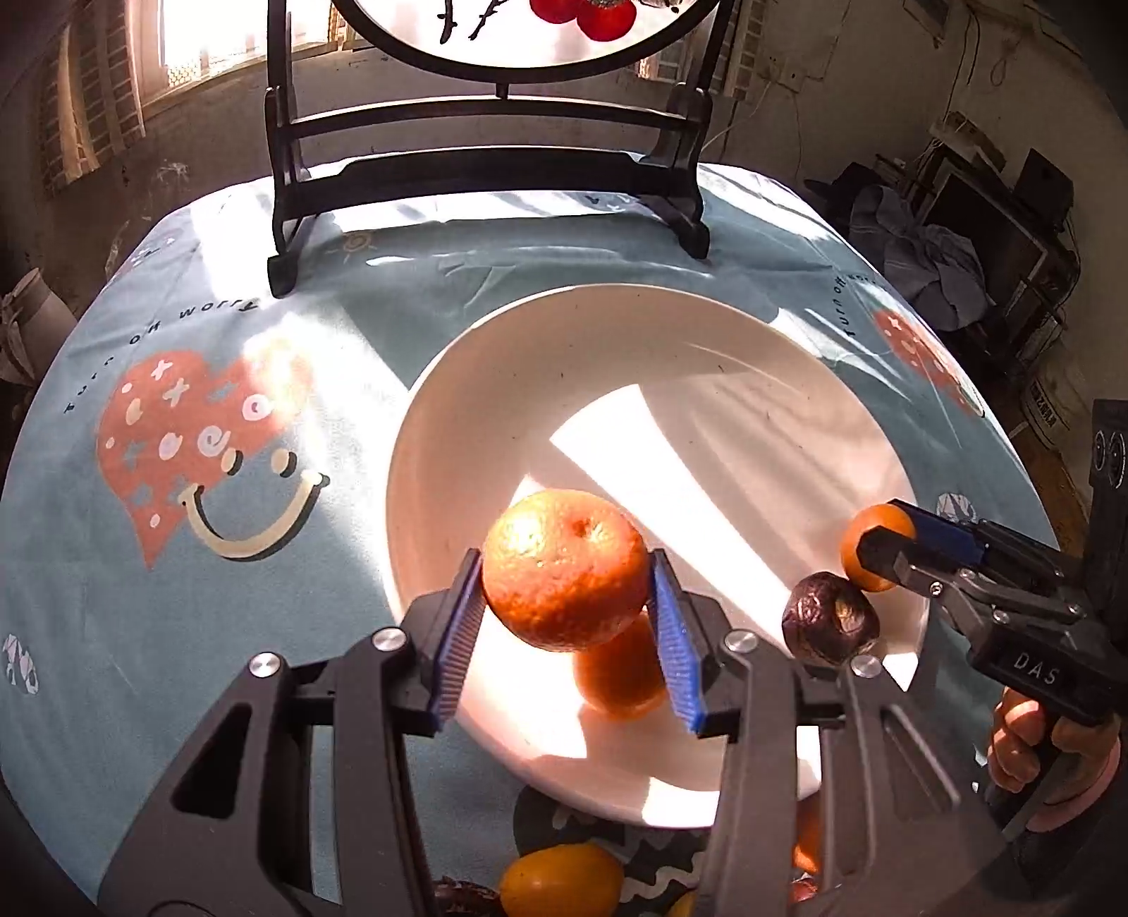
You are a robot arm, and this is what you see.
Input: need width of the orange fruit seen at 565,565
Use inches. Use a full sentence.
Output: Measured across, the orange fruit seen at 565,565 comes to 1.7 inches.
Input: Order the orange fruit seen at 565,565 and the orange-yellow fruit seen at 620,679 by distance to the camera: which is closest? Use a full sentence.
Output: Of the orange fruit seen at 565,565 and the orange-yellow fruit seen at 620,679, the lower depth value goes to the orange fruit.
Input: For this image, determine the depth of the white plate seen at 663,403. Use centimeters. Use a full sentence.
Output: The camera is separated from the white plate seen at 663,403 by 22.2 centimeters.
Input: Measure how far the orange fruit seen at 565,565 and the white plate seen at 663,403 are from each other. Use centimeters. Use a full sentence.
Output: The distance of the orange fruit seen at 565,565 from the white plate seen at 663,403 is about 14.3 centimeters.
